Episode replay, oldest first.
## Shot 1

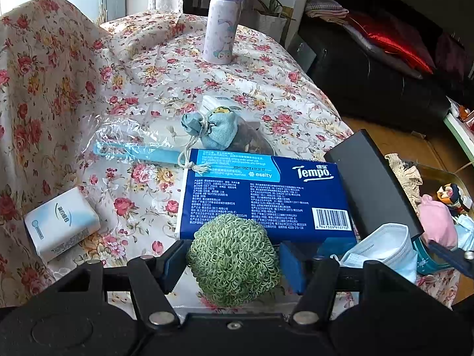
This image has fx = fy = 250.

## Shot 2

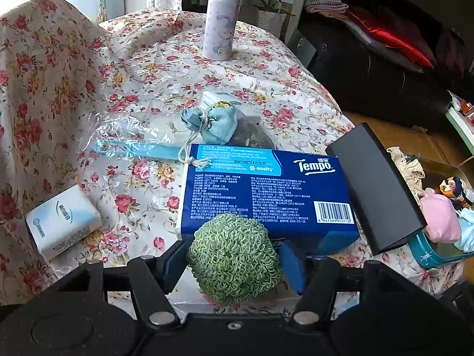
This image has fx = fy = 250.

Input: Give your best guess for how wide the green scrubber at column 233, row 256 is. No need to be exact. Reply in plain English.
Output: Around 48 millimeters, I'd say.
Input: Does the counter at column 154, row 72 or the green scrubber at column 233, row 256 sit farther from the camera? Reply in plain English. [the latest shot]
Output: I think the counter.
